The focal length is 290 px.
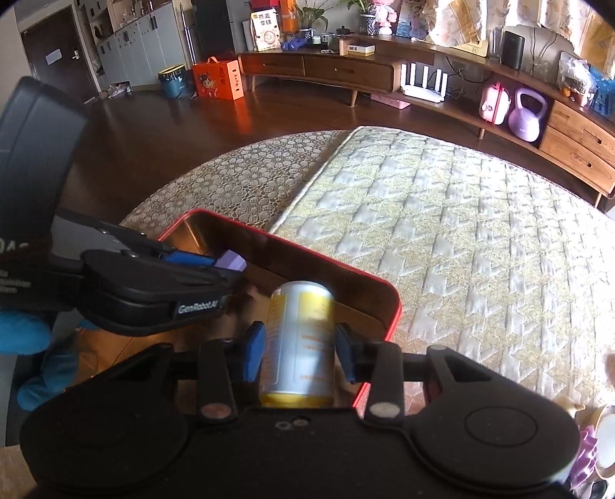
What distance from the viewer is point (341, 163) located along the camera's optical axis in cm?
34.0

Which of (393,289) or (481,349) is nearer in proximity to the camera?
(393,289)

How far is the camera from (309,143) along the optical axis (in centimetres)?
40.0

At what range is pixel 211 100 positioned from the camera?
1923 mm

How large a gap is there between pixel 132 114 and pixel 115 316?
297.7 centimetres

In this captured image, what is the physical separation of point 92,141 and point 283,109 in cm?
189.1

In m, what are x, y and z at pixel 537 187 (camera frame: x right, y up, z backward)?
(0.345, 0.110, -0.304)

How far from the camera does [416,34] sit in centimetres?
113.0

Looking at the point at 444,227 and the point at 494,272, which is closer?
the point at 494,272

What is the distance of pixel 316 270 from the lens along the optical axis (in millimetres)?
197

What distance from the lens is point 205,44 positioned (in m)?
1.698

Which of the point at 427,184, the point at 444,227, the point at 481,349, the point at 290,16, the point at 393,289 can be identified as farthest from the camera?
the point at 290,16

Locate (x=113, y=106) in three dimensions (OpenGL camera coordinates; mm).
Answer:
(-2346, 1926, -2587)

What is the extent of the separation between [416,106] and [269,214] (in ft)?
5.607

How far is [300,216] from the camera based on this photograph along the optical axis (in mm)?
296

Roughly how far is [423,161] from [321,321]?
28.2 cm

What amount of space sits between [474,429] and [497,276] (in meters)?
0.240

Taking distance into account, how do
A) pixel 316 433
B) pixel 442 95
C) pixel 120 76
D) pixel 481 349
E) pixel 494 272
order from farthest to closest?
pixel 120 76
pixel 442 95
pixel 494 272
pixel 481 349
pixel 316 433

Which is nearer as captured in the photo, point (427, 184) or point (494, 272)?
point (494, 272)

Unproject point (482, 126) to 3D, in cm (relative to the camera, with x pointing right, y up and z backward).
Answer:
(90.7, 68.4, -111.2)

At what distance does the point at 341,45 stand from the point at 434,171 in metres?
1.419

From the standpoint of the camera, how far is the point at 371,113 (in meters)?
1.493

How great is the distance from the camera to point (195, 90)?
6.609 ft
